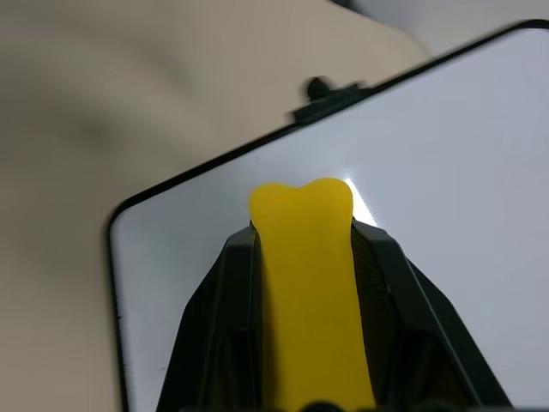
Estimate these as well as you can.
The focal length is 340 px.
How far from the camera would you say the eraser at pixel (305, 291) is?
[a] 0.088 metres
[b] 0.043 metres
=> [a]
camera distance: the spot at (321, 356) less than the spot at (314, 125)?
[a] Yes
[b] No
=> [a]
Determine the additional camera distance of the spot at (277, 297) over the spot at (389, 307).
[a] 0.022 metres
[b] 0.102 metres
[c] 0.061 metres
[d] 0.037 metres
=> [a]
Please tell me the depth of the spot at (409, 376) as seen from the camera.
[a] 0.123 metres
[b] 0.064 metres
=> [b]
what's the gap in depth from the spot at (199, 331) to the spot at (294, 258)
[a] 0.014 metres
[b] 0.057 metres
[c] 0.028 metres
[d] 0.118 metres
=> [c]
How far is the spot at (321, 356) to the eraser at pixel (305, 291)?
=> 0.016 metres
